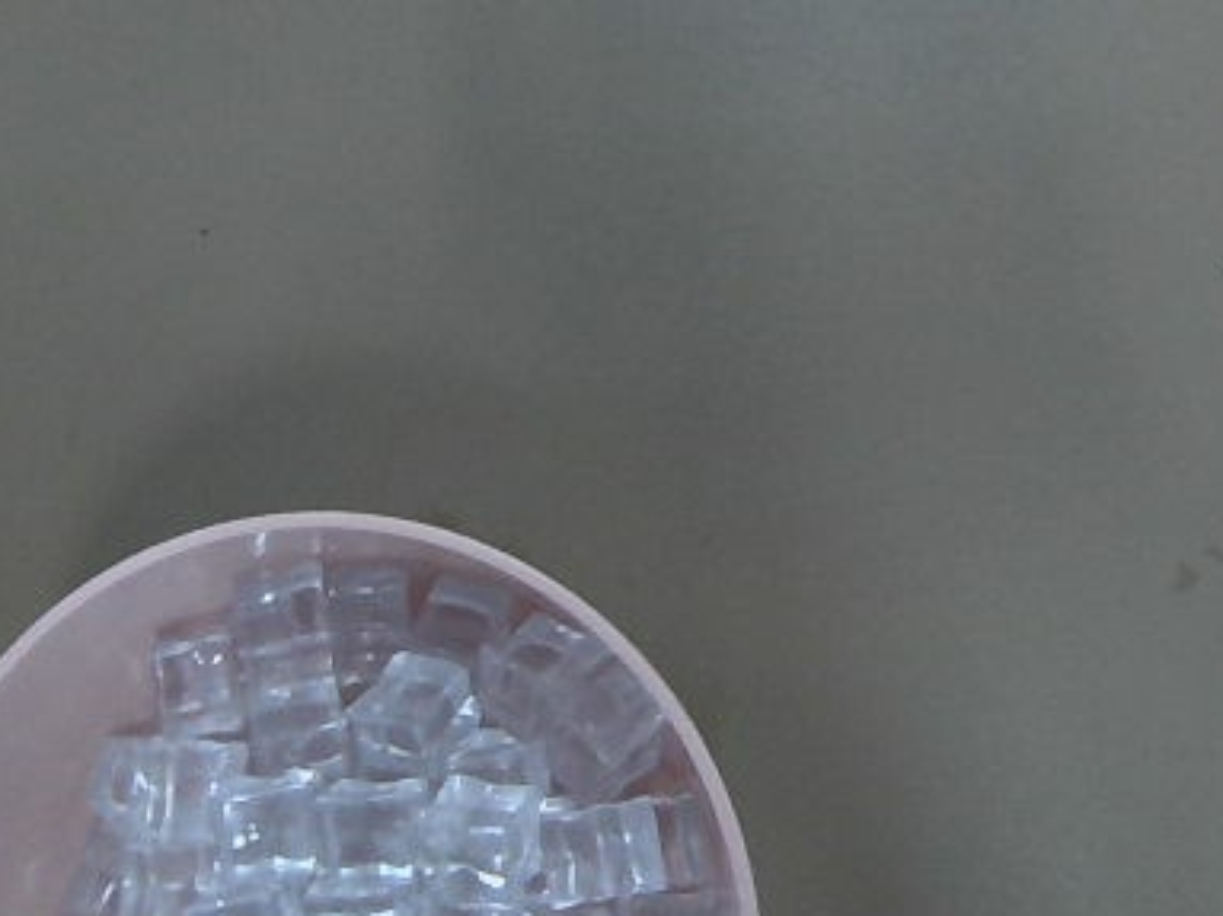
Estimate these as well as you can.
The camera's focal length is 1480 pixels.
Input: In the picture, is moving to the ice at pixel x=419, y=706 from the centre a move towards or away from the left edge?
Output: towards
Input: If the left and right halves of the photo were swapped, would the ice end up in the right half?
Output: yes
